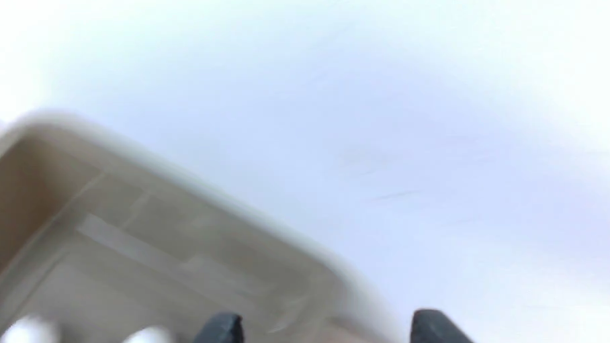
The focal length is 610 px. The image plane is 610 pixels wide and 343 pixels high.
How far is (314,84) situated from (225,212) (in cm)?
18.2

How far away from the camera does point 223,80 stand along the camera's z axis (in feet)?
1.193

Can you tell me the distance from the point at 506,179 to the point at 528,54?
0.080m

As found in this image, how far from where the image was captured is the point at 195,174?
470mm

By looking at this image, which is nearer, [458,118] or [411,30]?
[411,30]

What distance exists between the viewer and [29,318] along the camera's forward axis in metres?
0.493

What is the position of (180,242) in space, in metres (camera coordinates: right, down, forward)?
(-0.107, 0.061, 0.520)

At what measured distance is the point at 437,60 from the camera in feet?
0.917

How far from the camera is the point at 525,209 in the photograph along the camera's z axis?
12.74 inches

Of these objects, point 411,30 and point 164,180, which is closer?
point 411,30

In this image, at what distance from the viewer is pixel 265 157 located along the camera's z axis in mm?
404

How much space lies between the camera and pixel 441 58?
278 mm

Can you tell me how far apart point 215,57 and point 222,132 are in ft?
0.221

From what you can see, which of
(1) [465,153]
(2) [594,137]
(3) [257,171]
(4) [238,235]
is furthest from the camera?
(4) [238,235]

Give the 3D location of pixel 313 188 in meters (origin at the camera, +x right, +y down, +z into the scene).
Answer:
(0.006, 0.011, 0.405)

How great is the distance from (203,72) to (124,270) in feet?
0.821

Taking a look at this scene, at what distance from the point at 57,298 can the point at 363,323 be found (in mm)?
265

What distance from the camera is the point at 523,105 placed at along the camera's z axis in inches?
10.81

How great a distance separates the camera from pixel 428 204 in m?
0.359

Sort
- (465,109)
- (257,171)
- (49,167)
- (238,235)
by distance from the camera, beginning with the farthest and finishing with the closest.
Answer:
(49,167) > (238,235) > (257,171) > (465,109)

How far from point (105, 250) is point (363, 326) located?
9.48 inches

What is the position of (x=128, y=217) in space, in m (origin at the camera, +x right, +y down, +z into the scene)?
(-0.153, 0.040, 0.529)

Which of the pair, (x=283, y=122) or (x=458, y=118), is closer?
(x=458, y=118)
